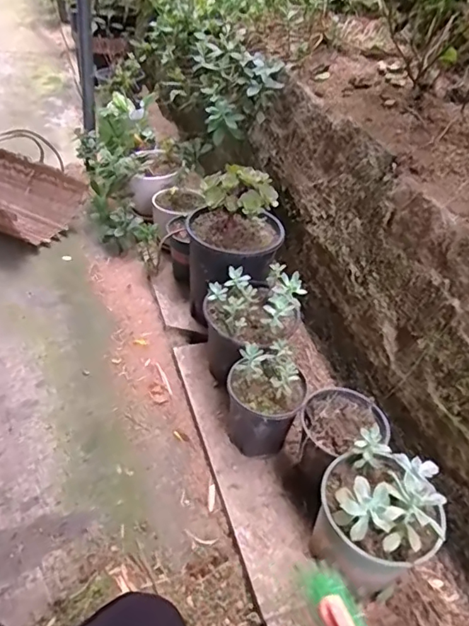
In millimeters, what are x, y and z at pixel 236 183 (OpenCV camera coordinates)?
(5, -302, 1155)

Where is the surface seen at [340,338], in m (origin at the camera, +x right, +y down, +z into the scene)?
(0.258, 0.062, 1.235)

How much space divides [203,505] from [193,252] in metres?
0.60

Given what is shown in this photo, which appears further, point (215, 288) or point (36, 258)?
point (36, 258)

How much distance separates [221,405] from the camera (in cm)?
116.1

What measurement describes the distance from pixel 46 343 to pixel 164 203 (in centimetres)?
62.9

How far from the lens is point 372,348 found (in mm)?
1116

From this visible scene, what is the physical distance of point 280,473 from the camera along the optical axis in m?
1.05

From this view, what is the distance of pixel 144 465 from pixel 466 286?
71.8 centimetres

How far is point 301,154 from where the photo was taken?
54.48 inches

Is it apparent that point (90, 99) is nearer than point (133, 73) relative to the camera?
Yes

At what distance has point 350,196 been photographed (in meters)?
1.18

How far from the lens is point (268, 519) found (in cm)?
96.8

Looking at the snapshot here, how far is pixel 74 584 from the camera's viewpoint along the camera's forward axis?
0.85 metres

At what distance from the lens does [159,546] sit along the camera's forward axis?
92.4 cm

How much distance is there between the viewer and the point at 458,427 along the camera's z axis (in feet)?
2.95

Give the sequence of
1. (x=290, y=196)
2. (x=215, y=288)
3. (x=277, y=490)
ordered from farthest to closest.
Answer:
(x=290, y=196)
(x=215, y=288)
(x=277, y=490)

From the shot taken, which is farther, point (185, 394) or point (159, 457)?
point (185, 394)

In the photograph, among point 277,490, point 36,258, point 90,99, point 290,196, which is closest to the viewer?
point 277,490

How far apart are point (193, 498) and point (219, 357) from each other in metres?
0.34

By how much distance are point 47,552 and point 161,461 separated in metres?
0.27

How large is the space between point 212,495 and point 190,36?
1.75 metres

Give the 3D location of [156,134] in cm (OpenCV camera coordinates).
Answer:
(-34.2, -78.4, 216.4)
